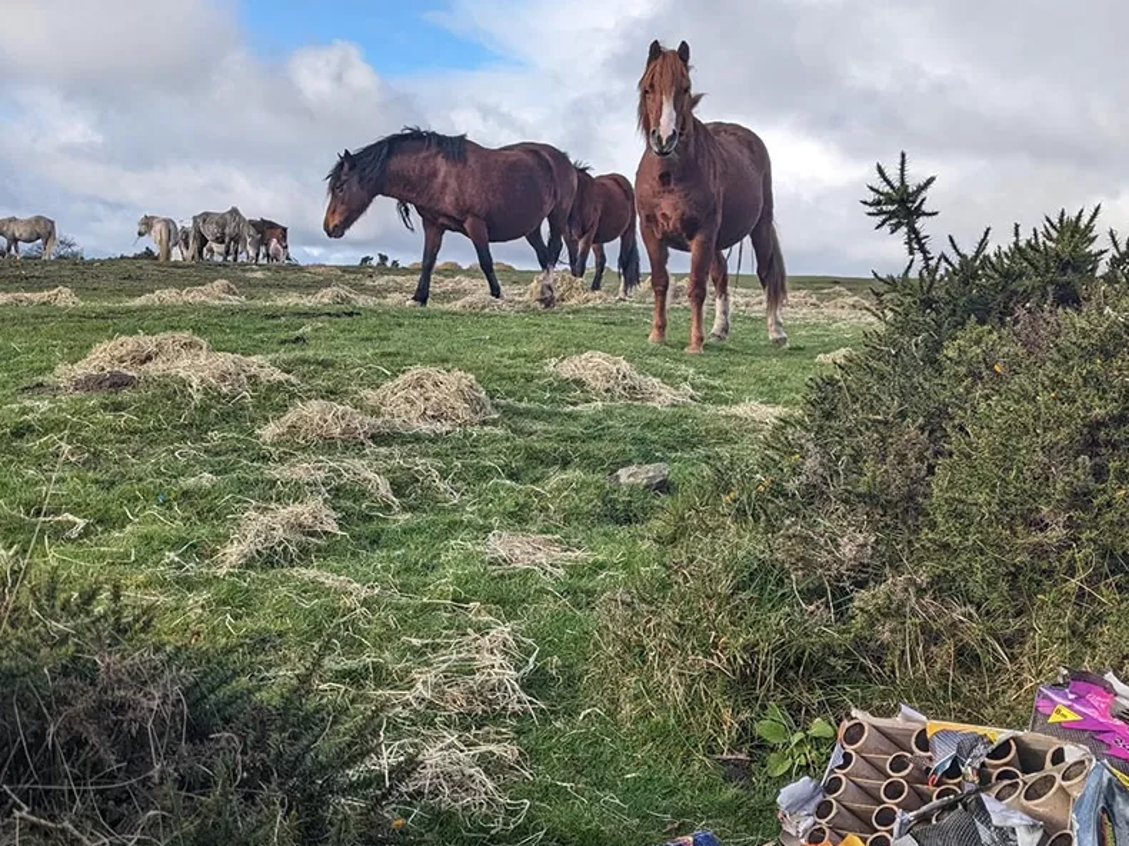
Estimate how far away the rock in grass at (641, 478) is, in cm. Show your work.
Edges: (612, 478), (670, 478)
Actual size ≈ 36.8 cm
Size in pixels = 670 - 612 = 58 px
Focal length ≈ 1150 px
Distance from the camera = focal length · actual size / size in pixels = 1150 · 36.8 / 58 = 729.7 cm
